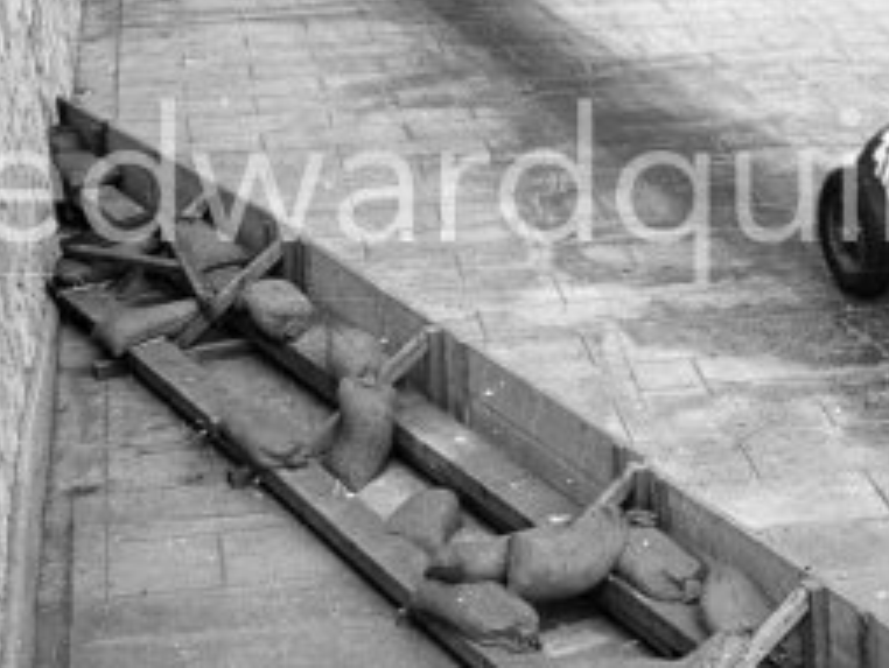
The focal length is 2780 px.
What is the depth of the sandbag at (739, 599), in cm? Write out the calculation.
Edges: (697, 604), (772, 605)
Real size ≈ 32.3 cm
Apparent size = √((772 − 697)² + (605 − 604)²) = 75 px
Distance from the camera = focal length × real size / apparent size = 2780 × 32.3 / 75 = 1197.3 cm
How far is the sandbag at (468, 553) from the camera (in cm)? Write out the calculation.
Edges: (429, 557), (509, 557)
Real size ≈ 36.5 cm
Apparent size = 509 − 429 = 80 px
Distance from the camera = focal length × real size / apparent size = 2780 × 36.5 / 80 = 1268.4 cm
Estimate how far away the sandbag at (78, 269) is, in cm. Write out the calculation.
Edges: (54, 267), (107, 278)
Real size ≈ 32.3 cm
Apparent size = √((107 − 54)² + (278 − 267)²) = 54 px
Distance from the camera = focal length × real size / apparent size = 2780 × 32.3 / 54 = 1662.9 cm
